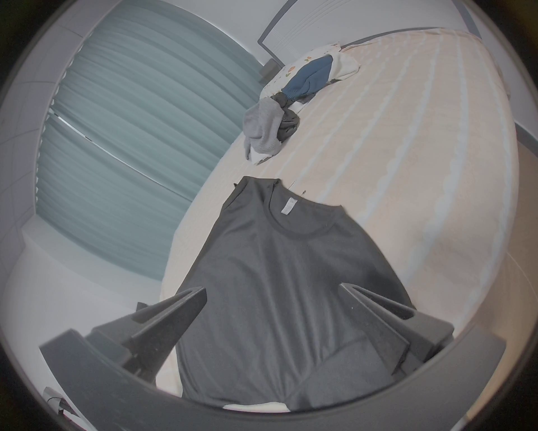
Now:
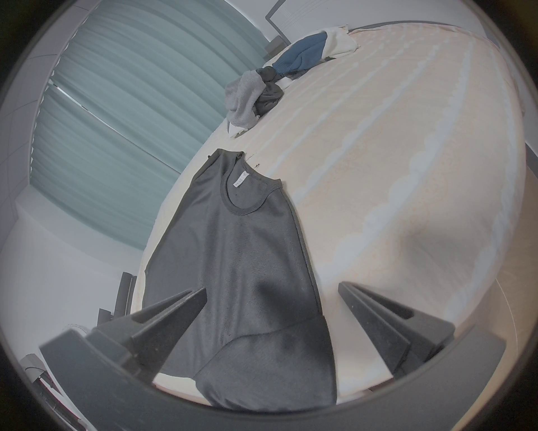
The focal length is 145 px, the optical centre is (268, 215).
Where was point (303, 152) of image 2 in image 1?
[352, 179]
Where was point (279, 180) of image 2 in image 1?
[340, 206]
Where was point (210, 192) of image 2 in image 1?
[251, 220]
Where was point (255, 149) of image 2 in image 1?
[293, 176]
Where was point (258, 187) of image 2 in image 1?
[314, 214]
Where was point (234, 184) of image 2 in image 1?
[283, 211]
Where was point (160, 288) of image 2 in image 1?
[203, 322]
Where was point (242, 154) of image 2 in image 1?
[279, 181]
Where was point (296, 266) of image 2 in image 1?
[382, 275]
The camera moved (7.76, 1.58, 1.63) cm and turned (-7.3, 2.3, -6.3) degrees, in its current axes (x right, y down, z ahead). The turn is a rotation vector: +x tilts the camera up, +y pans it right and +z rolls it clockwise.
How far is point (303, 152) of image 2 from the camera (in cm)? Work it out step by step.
Match in image 1: (352, 179)
Lens distortion: too large to triangulate
Depth ~ 17.3 cm
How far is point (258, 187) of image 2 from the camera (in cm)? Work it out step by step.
Match in image 1: (314, 214)
Lens distortion: small
Corrected for the turn = (314, 214) rotated by (7.3, -2.3, 6.3) degrees = (309, 200)
Parallax in x = 309 - 258 = 51 px
Pixels from centre = 309 - 268 = 41 px
Depth = (focal length * move right - pixels from centre * move ahead) / parallax = (145 * 7.76 - 41 * 1.63) / 51 = (1125.2 - 66.83) / 51 = 1058.37 / 51 = 20.8 cm
